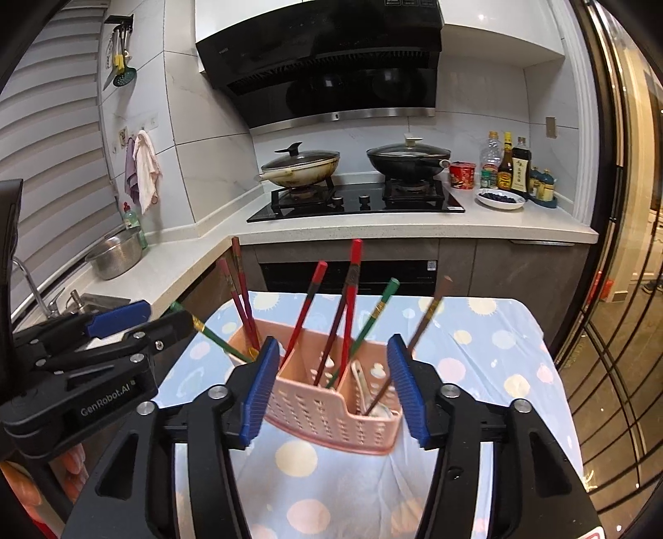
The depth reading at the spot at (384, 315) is 46.6 cm.
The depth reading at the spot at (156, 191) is 77.3 cm.
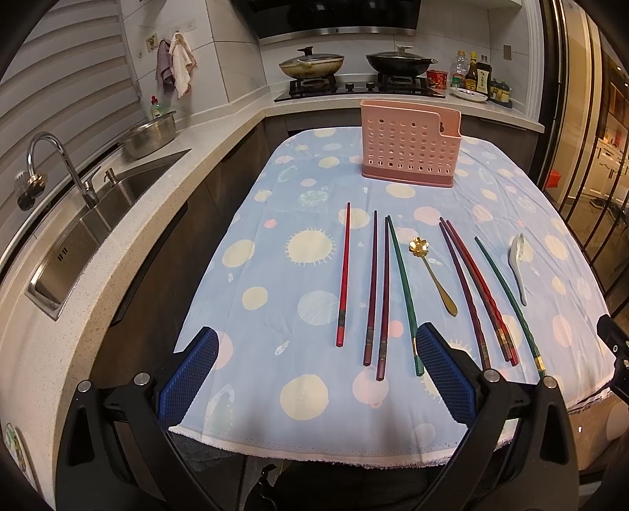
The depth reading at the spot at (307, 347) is 23.7 cm.
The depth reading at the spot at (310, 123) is 88.1 cm.
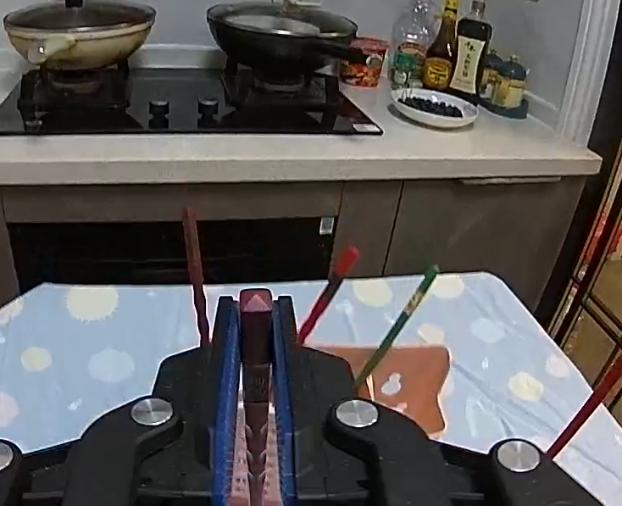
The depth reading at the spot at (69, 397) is 45.4 cm.
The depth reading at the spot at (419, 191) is 97.6 cm.
